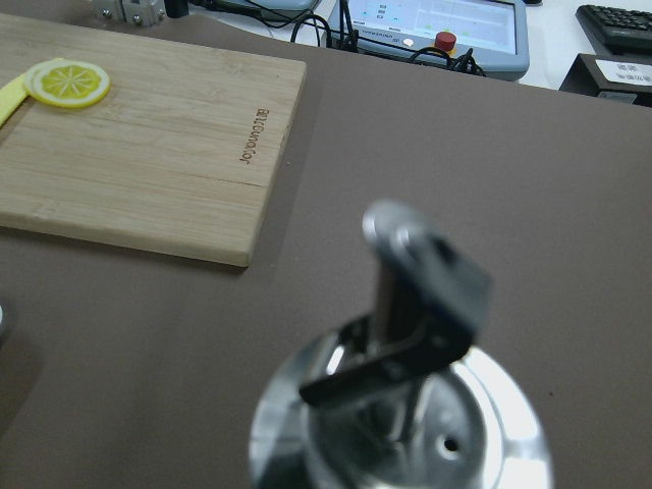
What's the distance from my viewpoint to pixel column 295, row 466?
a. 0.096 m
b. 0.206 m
b
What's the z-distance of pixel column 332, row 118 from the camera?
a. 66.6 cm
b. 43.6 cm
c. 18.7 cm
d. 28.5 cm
b
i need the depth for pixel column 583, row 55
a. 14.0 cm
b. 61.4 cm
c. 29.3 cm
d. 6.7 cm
b
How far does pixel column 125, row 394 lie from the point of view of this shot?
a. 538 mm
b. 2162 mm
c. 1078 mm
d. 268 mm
d
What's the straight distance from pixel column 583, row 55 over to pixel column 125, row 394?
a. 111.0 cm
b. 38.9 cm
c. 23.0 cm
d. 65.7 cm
d
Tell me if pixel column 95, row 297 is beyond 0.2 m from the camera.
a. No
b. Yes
b
